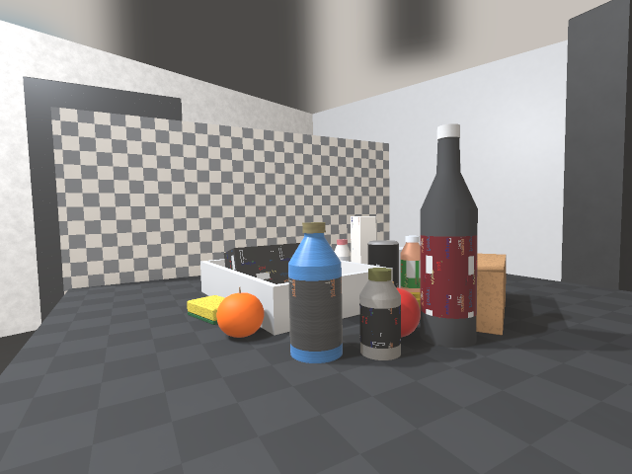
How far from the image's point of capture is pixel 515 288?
792mm

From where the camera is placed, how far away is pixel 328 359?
0.42 meters

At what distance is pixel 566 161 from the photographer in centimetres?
112.8

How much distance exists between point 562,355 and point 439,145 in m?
0.31

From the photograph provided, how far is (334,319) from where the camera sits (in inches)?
16.64

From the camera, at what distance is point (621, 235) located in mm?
1016

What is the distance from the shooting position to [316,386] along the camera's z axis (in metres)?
0.36

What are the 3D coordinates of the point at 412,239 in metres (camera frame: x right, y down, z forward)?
(0.214, 0.005, 0.755)

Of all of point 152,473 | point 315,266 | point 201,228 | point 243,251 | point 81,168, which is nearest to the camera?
point 152,473

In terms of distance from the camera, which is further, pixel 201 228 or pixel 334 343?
pixel 201 228

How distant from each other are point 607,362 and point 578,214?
2.937 feet

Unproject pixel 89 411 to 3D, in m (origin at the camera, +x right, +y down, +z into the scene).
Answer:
(-0.216, 0.166, 0.324)

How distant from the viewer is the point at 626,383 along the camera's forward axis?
1.162ft

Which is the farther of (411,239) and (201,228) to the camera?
(201,228)

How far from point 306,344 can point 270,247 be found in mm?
392

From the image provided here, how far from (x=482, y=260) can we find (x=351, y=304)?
0.25 m

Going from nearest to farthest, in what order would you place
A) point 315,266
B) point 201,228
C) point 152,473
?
point 152,473, point 315,266, point 201,228

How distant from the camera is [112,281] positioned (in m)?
0.94

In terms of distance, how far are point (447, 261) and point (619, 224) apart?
36.47 inches

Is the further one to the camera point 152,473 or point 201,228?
point 201,228

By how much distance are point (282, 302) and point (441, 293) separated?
23.2cm

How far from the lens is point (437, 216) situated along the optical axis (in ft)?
1.49

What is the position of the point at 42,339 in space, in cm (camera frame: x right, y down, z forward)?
(-42.0, 15.7, 52.3)
